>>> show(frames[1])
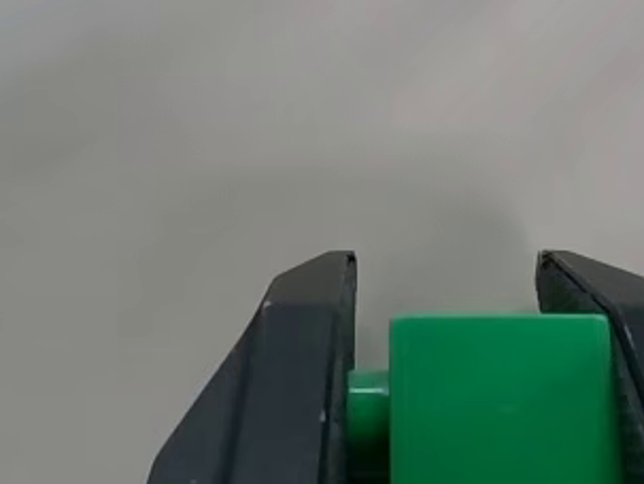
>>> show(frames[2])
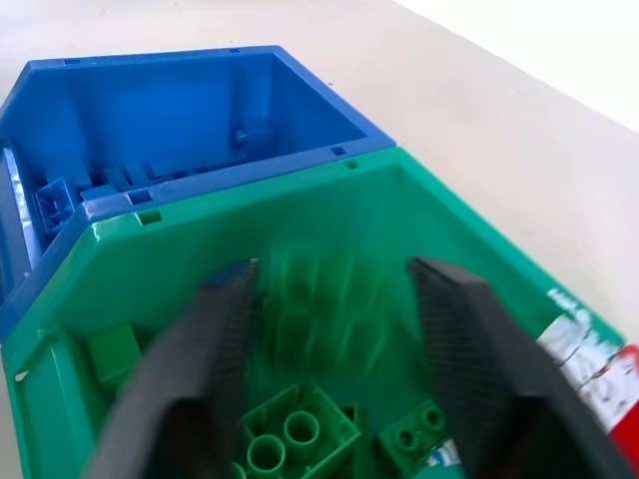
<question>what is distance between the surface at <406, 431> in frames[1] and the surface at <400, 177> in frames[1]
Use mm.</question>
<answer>49</answer>
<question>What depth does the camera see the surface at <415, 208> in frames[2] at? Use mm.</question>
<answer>190</answer>
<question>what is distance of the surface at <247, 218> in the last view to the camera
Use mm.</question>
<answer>155</answer>
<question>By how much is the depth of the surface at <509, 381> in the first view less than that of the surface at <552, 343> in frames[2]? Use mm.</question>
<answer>63</answer>
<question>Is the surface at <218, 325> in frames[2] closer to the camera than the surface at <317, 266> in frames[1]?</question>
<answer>yep</answer>
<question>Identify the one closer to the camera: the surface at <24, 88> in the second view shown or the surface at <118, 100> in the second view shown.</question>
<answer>surface at <24, 88> in the second view shown</answer>
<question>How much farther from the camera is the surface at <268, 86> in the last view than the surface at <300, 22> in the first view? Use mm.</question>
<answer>140</answer>
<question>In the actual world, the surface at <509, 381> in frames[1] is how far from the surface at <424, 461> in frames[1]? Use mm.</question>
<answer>10</answer>
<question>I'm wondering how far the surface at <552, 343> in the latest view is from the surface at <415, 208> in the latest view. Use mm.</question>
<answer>82</answer>
